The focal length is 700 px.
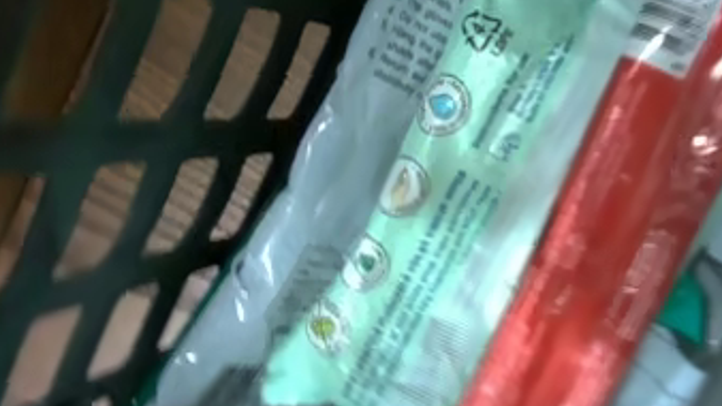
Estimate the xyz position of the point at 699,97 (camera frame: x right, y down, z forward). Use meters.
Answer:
(0.062, -0.019, 0.119)

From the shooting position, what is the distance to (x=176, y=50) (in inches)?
5.20

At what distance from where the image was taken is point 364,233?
0.496ft

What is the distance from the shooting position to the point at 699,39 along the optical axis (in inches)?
4.62

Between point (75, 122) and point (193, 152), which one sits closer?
point (75, 122)

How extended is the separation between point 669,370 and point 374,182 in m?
0.082

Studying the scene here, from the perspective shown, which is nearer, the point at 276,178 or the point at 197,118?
the point at 197,118

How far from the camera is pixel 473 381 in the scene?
144 millimetres

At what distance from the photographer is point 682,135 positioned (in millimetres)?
121

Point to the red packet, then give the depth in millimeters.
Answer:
(641, 208), 126 millimeters

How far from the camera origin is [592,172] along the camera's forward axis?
0.129 metres

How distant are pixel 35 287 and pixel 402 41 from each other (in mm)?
87

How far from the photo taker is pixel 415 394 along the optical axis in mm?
155

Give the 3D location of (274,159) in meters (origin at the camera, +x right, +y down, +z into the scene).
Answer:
(-0.021, -0.011, 0.180)

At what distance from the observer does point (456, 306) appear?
0.149 metres

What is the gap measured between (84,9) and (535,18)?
81mm

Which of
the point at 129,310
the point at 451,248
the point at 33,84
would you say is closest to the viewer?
the point at 33,84

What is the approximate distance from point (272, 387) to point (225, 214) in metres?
0.043
